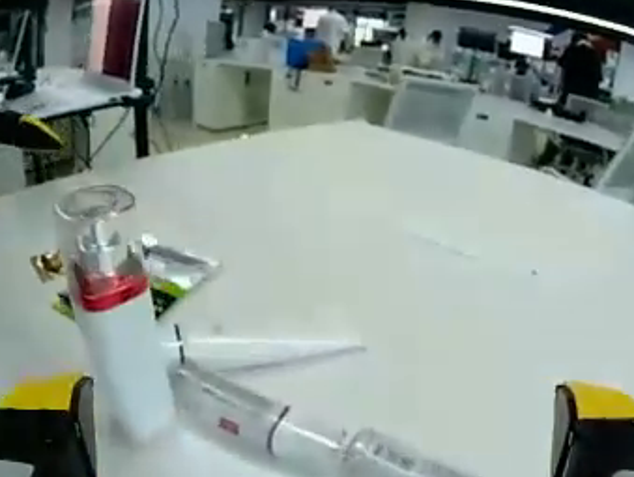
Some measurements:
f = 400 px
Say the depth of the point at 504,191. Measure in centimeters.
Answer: 74.5 cm.
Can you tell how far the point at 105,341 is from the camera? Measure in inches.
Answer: 6.8 in.
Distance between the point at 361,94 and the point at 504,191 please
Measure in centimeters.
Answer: 215.6 cm.
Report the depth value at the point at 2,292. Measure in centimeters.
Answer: 32.2 cm.
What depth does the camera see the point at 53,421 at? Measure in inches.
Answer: 2.8 in.
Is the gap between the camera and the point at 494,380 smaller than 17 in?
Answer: Yes.
